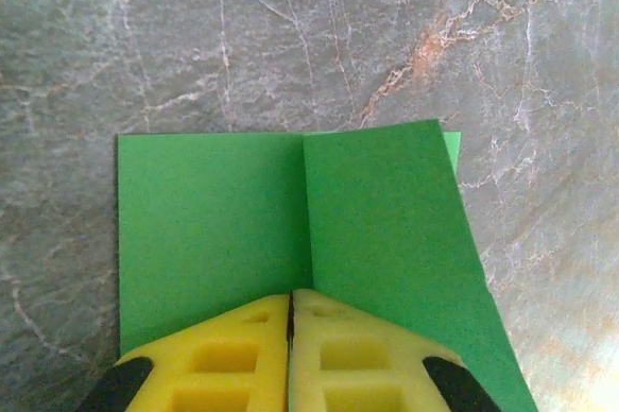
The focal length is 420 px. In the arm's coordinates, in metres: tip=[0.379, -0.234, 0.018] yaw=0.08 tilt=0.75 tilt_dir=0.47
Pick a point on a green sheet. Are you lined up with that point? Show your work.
Green sheet: at (219, 207)
Where the gripper would land if it went straight down: (283, 306)
Offset right in the image ≈ -0.018 m
Offset up in the image ≈ 0.029 m
Image right, in the arm's axes = (cos(yaw), sin(yaw)) = (cos(0.08), sin(0.08)) = (0.997, 0.080)
Image up, in the arm's axes = (-sin(yaw), cos(yaw)) = (-0.080, 0.997)
Move = offset right × image right + offset up × image up = -0.018 × (0.997, 0.080) + 0.029 × (-0.080, 0.997) = (-0.020, 0.027) m
Target = tip + move = (0.379, -0.234) + (-0.020, 0.027) = (0.359, -0.207) m
Length of the move = √((-0.020)² + 0.027²) = 0.034 m
Lined up (within 0.02 m)? 0.034 ≥ 0.02, so no
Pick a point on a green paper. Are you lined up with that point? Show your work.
Green paper: at (395, 253)
Where the gripper would land if it went straight down: (283, 306)
Offset right in the image ≈ 0.001 m
Offset up in the image ≈ 0.022 m
Image right, in the arm's axes = (cos(yaw), sin(yaw)) = (cos(0.08), sin(0.08)) = (0.997, 0.080)
Image up, in the arm's axes = (-sin(yaw), cos(yaw)) = (-0.080, 0.997)
Move = offset right × image right + offset up × image up = 0.001 × (0.997, 0.080) + 0.022 × (-0.080, 0.997) = (-0.001, 0.022) m
Target = tip + move = (0.379, -0.234) + (-0.001, 0.022) = (0.378, -0.212) m
Length of the move = √((-0.001)² + 0.022²) = 0.022 m
Lined up (within 0.02 m)? 0.022 ≥ 0.02, so no
